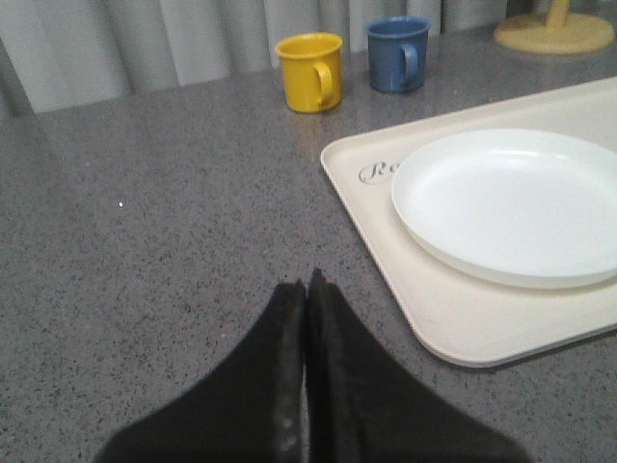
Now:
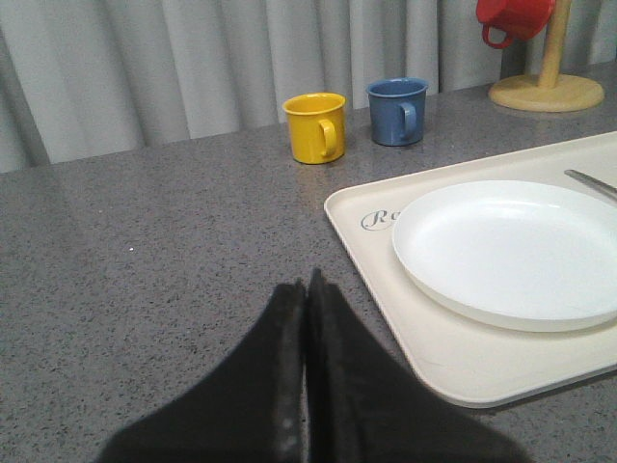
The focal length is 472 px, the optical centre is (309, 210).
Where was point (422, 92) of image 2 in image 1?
[424, 32]
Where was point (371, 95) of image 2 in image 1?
[370, 36]
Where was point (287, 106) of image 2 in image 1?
[281, 49]
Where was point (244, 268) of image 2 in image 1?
[238, 224]
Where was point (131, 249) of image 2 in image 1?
[120, 204]
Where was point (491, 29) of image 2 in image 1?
out of view
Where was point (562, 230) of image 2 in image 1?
[568, 181]
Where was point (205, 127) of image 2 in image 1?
[195, 73]
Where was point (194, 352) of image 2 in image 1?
[188, 311]
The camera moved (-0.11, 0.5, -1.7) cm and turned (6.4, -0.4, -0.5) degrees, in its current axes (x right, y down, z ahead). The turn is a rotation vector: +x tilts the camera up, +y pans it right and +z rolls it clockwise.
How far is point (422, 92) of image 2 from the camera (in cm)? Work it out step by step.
In image 1: (424, 32)
Lens distortion: small
With the camera's turn undone = (424, 32) rotated by (-6.4, 0.4, 0.5) degrees = (425, 91)
Shift in x = 425 - 422 = 3 px, too small to triangulate
Depth: about 58.5 cm
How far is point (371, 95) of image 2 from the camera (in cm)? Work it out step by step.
In image 1: (370, 36)
Lens distortion: small
With the camera's turn undone = (370, 36) rotated by (-6.4, 0.4, 0.5) degrees = (372, 94)
Shift in x = 372 - 371 = 1 px, too small to triangulate
Depth: about 60.6 cm
